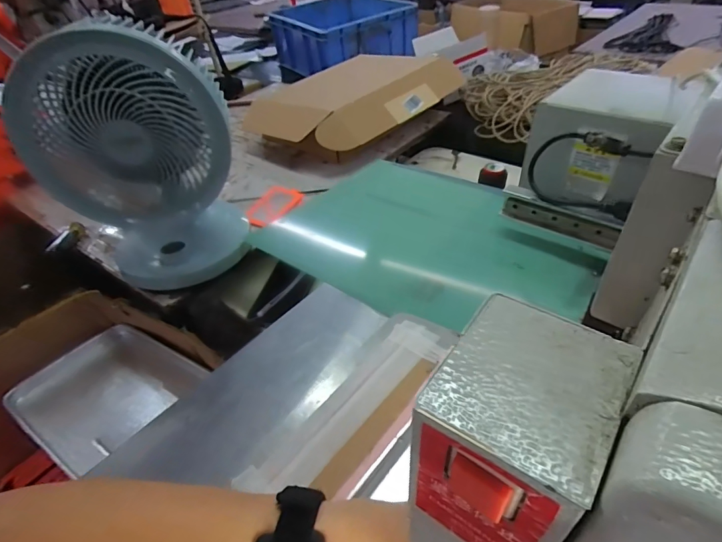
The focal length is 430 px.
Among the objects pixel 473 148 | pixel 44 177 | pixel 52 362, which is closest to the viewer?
pixel 44 177

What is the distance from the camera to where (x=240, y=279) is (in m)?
0.646

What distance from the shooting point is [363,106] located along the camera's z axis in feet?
2.621

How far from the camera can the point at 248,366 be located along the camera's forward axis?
417mm

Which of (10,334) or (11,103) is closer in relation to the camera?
(11,103)

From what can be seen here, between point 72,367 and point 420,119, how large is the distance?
81.5cm

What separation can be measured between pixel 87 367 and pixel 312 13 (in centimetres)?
134.6

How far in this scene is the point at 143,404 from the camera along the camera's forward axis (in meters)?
0.537

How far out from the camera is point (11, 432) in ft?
2.070

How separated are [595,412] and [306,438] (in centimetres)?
29.3

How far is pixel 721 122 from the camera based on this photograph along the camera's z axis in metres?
0.161

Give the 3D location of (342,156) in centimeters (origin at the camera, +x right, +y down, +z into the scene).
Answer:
(-3.6, -22.5, 84.8)

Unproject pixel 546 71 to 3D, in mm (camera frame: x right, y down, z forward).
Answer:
(443, -478, 1042)

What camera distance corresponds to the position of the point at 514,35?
7.248ft

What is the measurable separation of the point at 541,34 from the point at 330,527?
2.873 metres

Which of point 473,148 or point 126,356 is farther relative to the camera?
point 473,148

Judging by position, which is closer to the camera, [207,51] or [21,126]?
[21,126]

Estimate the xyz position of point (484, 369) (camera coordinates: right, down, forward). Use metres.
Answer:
(0.033, 0.027, 0.115)

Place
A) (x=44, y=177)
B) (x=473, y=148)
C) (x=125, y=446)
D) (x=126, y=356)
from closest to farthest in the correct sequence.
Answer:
(x=125, y=446) → (x=44, y=177) → (x=126, y=356) → (x=473, y=148)

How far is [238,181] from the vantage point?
2.811 ft

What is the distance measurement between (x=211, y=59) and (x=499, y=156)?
3.198ft

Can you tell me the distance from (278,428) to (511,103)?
2.839ft

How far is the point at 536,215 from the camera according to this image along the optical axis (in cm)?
52.7
